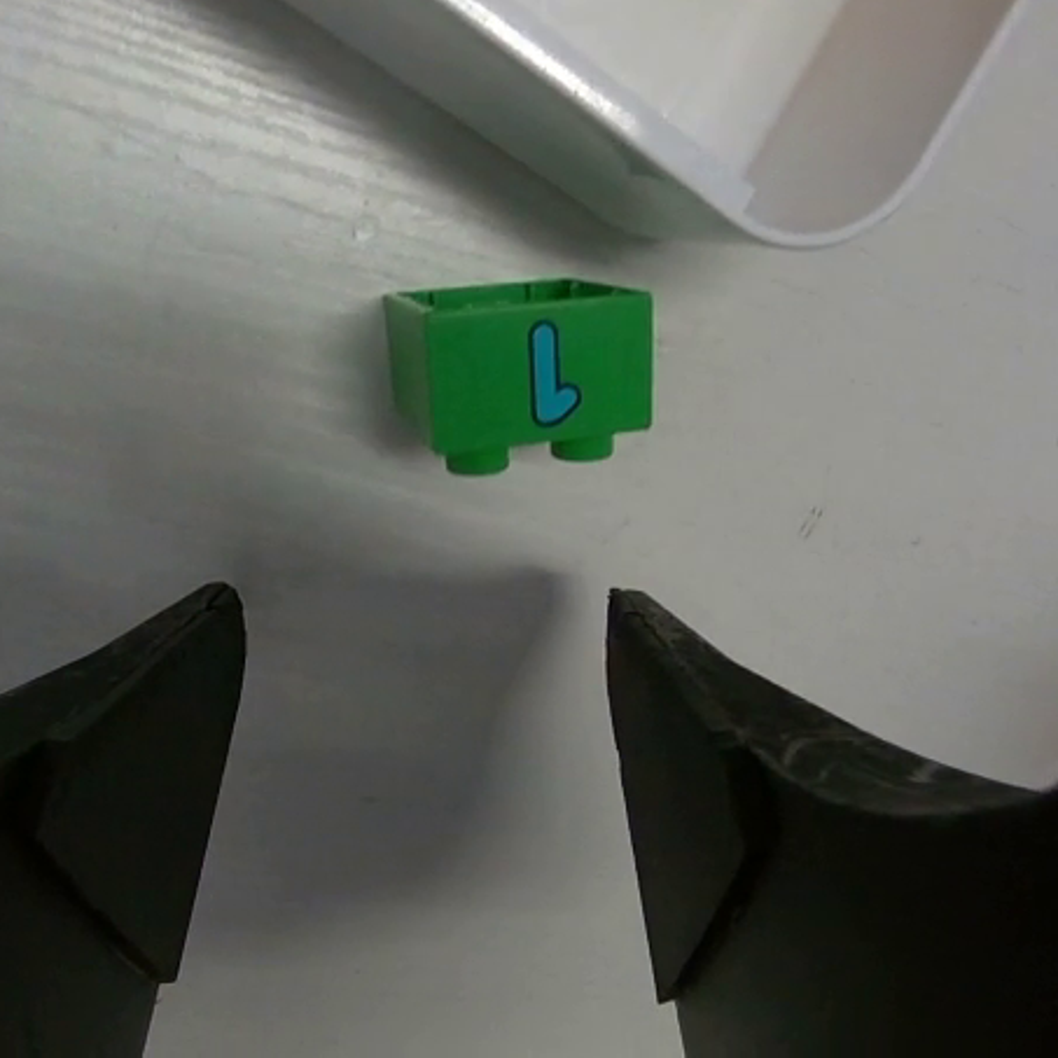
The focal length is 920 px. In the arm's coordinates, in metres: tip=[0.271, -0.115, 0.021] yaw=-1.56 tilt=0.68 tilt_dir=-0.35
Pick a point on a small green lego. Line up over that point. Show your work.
Small green lego: pixel (500, 367)
Spot straight below the gripper: (405, 586)
Error right in the image: about 0.006 m
Error up in the image: about 0.041 m
Image right, in the arm's axes = (cos(yaw), sin(yaw)) = (cos(-1.56), sin(-1.56)) = (0.011, -1.000)
Image up, in the arm's axes = (-sin(yaw), cos(yaw)) = (1.000, 0.011)
Move = error right * image right + error up * image up = 0.006 * (0.011, -1.000) + 0.041 * (1.000, 0.011) = (0.041, -0.006) m
New position = tip + move = (0.271, -0.115) + (0.041, -0.006) = (0.312, -0.121) m
Distance to move = sqrt(0.041^2 + (-0.006)^2) = 0.041 m
Already lined up (within 0.02 m)? 0.041 >= 0.02, so no
